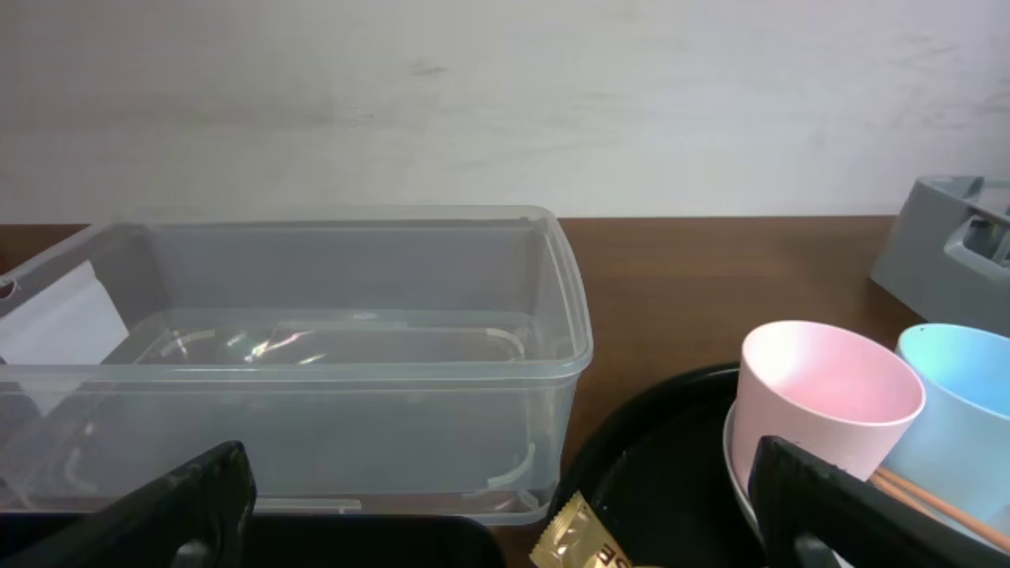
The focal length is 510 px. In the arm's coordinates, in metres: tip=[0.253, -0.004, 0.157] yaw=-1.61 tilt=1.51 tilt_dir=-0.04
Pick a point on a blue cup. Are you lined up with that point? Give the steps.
Blue cup: pixel (949, 456)
Going straight down, the gripper lands: below the picture
Gap right in the picture: about 0.217 m
Gap up in the picture: about 0.107 m
Picture right, in the arm's axes = (cos(yaw), sin(yaw)) = (cos(-1.61), sin(-1.61)) = (-0.039, -0.999)
Picture up, in the arm's axes = (-sin(yaw), cos(yaw)) = (0.999, -0.039)
Move = gap right * picture right + gap up * picture up = 0.217 * (-0.039, -0.999) + 0.107 * (0.999, -0.039) = (0.098, -0.221) m
New position = tip + move = (0.253, -0.004) + (0.098, -0.221) = (0.351, -0.225) m
Length of the move = sqrt(0.098^2 + (-0.221)^2) = 0.242 m
Lined up (within 0.02 m)? 0.242 >= 0.02, so no
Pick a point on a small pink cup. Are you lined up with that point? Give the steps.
Small pink cup: pixel (829, 392)
Going straight down, the gripper lands: below the picture
Gap right in the picture: about 0.177 m
Gap up in the picture: about 0.145 m
Picture right, in the arm's axes = (cos(yaw), sin(yaw)) = (cos(-1.61), sin(-1.61)) = (-0.039, -0.999)
Picture up, in the arm's axes = (-sin(yaw), cos(yaw)) = (0.999, -0.039)
Move = gap right * picture right + gap up * picture up = 0.177 * (-0.039, -0.999) + 0.145 * (0.999, -0.039) = (0.138, -0.182) m
New position = tip + move = (0.253, -0.004) + (0.138, -0.182) = (0.391, -0.186) m
Length of the move = sqrt(0.138^2 + (-0.182)^2) = 0.228 m
Lined up (within 0.02 m)? 0.228 >= 0.02, so no
